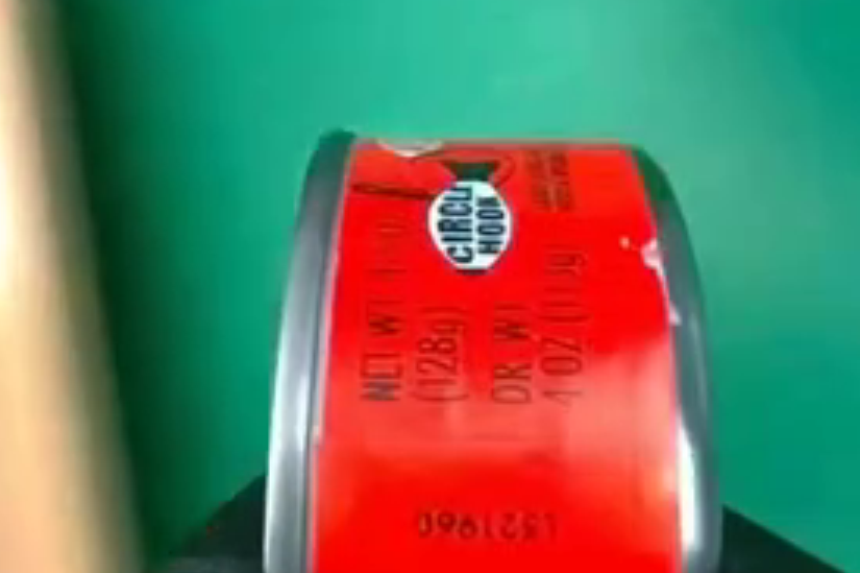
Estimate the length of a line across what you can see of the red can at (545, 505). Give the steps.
Physical size ≈ 3.5 cm
Edges: (267, 505), (717, 505)
Size in pixels = 717 − 267 = 450 px
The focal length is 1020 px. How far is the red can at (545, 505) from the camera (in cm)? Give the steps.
Distance from the camera = focal length × physical size / size in pixels = 1020 × 3.5 / 450 = 7.9 cm
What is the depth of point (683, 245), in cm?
8.9
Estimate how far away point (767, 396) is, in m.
0.20
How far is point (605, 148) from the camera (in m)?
0.10
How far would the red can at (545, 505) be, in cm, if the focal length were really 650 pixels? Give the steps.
Distance from the camera = focal length × physical size / size in pixels = 650 × 3.5 / 450 = 5.1 cm
